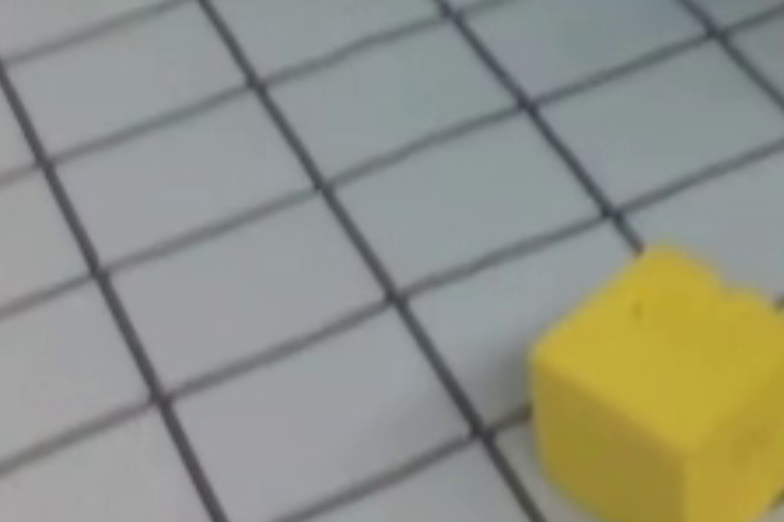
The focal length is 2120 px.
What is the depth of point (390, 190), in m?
0.443
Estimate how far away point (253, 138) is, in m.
0.459
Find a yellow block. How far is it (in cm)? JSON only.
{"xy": [677, 376], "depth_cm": 34.8}
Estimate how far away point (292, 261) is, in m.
0.426
